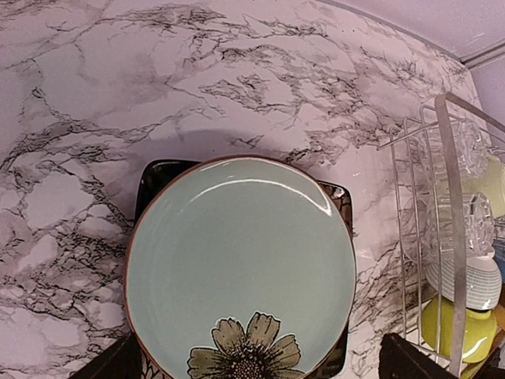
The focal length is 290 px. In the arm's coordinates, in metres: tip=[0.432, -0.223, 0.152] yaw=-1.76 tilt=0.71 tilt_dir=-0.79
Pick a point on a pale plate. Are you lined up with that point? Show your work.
Pale plate: at (244, 242)
Where the gripper would land, going straight down: (189, 300)
Error right in the picture ≈ 0.044 m
Error up in the picture ≈ 0.043 m
Picture right, in the arm's axes = (cos(yaw), sin(yaw)) = (cos(-1.76), sin(-1.76)) = (-0.188, -0.982)
Picture up, in the arm's axes = (-sin(yaw), cos(yaw)) = (0.982, -0.188)
Move = error right * picture right + error up * picture up = 0.044 * (-0.188, -0.982) + 0.043 * (0.982, -0.188) = (0.034, -0.051) m
New position = tip + move = (0.432, -0.223) + (0.034, -0.051) = (0.466, -0.274) m
Distance to move = sqrt(0.034^2 + (-0.051)^2) = 0.061 m
Lined up (within 0.02 m)? 0.061 >= 0.02, so no
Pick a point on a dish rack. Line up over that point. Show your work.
Dish rack: at (450, 108)
Where the gripper would land, going straight down: (189, 300)
Error right in the picture ≈ 0.240 m
Error up in the picture ≈ 0.171 m
Picture right, in the arm's axes = (cos(yaw), sin(yaw)) = (cos(-1.76), sin(-1.76)) = (-0.188, -0.982)
Picture up, in the arm's axes = (-sin(yaw), cos(yaw)) = (0.982, -0.188)
Move = error right * picture right + error up * picture up = 0.240 * (-0.188, -0.982) + 0.171 * (0.982, -0.188) = (0.123, -0.268) m
New position = tip + move = (0.432, -0.223) + (0.123, -0.268) = (0.555, -0.491) m
Distance to move = sqrt(0.123^2 + (-0.268)^2) = 0.295 m
Lined up already (within 0.02 m)? 0.295 >= 0.02, so no
